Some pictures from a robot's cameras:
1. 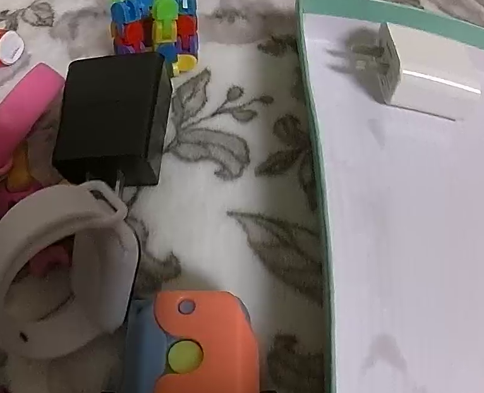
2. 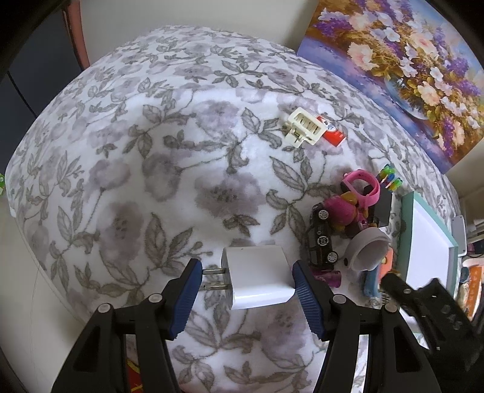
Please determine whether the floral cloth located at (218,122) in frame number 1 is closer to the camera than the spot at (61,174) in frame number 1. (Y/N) N.
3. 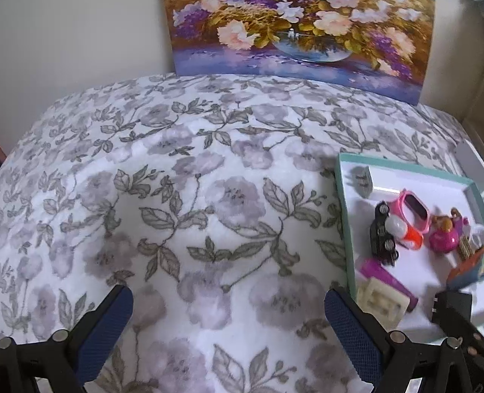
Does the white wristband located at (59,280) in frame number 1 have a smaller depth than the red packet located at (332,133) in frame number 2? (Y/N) Y.
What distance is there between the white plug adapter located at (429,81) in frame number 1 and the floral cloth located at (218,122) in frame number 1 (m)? About 0.095 m.
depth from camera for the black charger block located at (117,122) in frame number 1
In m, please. About 0.137 m.
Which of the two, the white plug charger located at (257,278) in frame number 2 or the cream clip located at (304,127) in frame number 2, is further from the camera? The cream clip.
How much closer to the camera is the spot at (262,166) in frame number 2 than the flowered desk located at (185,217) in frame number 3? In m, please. 0.044 m.
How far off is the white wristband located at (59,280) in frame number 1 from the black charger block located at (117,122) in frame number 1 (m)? About 0.064 m.
